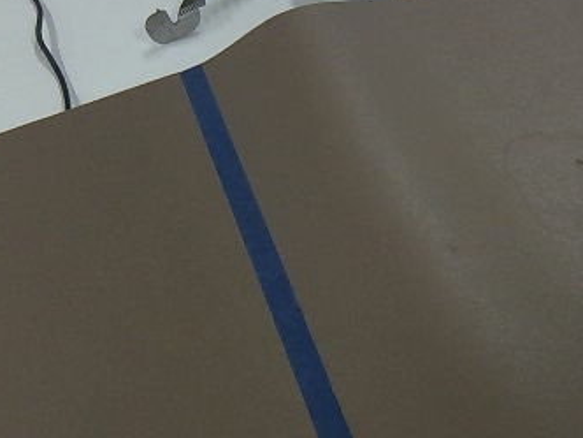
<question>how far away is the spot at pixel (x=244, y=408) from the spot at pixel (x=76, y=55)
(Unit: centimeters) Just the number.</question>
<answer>34.3</answer>
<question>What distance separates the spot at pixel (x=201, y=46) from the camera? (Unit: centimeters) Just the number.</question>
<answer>52.6</answer>
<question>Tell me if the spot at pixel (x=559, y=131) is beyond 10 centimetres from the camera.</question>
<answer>yes</answer>
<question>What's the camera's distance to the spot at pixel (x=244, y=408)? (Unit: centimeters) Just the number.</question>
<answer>26.4</answer>
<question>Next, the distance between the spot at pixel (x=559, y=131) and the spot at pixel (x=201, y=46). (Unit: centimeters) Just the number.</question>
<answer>27.9</answer>
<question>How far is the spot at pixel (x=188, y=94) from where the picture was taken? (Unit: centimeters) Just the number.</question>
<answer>35.1</answer>
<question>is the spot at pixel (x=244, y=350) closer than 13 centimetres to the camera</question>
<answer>no</answer>
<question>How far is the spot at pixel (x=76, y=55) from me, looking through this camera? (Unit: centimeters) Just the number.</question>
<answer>53.9</answer>
